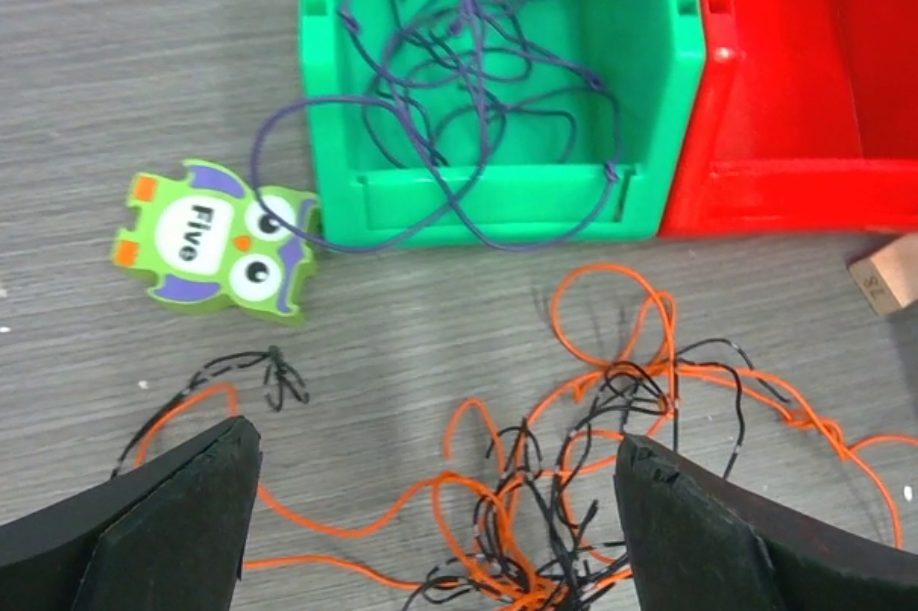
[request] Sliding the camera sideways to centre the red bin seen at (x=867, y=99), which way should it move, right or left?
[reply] Right
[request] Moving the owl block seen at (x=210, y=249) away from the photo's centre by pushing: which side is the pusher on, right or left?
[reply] Right
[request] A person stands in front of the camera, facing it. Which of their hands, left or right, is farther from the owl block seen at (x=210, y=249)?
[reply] Left
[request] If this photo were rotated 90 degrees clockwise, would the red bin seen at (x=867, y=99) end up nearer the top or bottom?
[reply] Bottom
